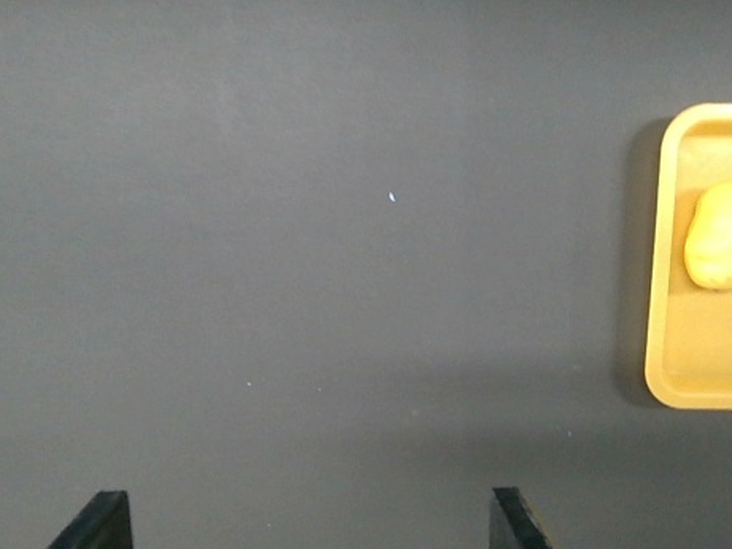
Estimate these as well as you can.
- Let me know the depth of pixel (x=292, y=199). (Unit: m)
- Approximately 0.560 m
- Is pixel (x=13, y=13) at less than 0.89 m from the camera?
- Yes
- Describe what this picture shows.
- A plain dark grey surface with a few pale specks is seen from above, with a yellow tray holding a yellow object cut off at the right edge and two dark gripper tips at the bottom.
- What's the depth to pixel (x=667, y=135) (m)?
- Approximately 0.521 m
- Under 0.8 m from the camera, the tray at (x=664, y=261)?
- Yes
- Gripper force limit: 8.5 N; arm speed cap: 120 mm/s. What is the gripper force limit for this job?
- 8.5 N
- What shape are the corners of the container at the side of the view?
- Rounded
